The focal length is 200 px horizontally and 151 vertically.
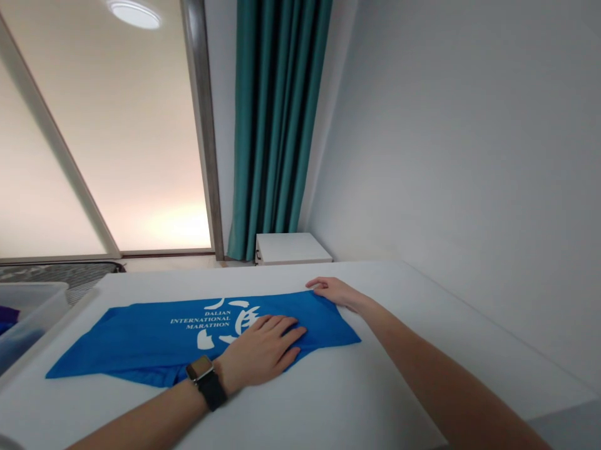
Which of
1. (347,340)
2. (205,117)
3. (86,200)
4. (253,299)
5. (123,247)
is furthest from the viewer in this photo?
(123,247)

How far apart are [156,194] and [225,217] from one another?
557 millimetres

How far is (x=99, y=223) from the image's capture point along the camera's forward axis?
4.519ft

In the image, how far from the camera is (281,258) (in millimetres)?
1216

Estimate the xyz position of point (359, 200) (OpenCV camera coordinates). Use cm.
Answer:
(27.2, -15.2, 96.5)

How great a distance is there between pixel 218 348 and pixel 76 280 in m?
0.811

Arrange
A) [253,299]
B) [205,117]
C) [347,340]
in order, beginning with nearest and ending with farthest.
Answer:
[347,340], [253,299], [205,117]

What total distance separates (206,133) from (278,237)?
0.961m

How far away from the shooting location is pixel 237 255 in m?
1.580

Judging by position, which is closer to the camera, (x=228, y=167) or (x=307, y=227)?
(x=228, y=167)

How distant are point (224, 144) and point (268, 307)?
1151mm

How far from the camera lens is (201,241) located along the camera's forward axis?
1.728m

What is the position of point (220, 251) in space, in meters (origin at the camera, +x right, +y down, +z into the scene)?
(-0.704, 0.304, 1.641)

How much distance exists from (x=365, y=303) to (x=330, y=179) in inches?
40.79

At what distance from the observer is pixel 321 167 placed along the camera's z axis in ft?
4.471

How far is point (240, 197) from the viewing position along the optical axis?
124.4 centimetres

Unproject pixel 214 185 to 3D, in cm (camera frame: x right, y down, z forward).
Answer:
(-58.2, -35.6, 127.7)

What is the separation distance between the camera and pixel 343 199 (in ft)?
3.587

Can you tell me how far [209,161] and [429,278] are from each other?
131.1 centimetres

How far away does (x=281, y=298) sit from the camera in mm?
452

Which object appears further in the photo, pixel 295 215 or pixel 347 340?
pixel 295 215

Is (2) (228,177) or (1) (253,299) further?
(2) (228,177)

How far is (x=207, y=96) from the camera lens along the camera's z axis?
0.978 metres
